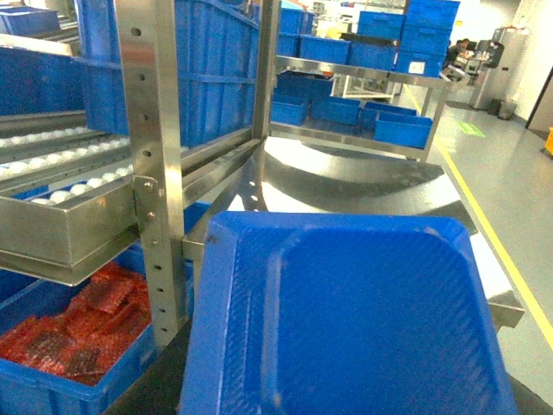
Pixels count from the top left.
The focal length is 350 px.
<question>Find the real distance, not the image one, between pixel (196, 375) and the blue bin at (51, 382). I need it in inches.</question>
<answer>approx 28.7 in</answer>
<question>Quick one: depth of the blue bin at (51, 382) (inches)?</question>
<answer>It's about 24.3 in away.</answer>
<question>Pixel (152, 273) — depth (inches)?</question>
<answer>The camera is 22.7 in from pixel (152, 273).</answer>
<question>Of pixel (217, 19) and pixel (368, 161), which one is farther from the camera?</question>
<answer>Pixel (368, 161), by depth.</answer>
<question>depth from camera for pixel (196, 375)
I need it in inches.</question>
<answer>Its depth is about 2.5 in.</answer>
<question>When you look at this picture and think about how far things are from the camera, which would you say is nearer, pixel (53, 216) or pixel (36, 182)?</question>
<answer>Pixel (53, 216) sits closer.</answer>
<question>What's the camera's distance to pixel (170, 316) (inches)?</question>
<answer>Looks like 24.7 in.</answer>
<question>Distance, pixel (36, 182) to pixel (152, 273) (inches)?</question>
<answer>Looks like 10.3 in.</answer>
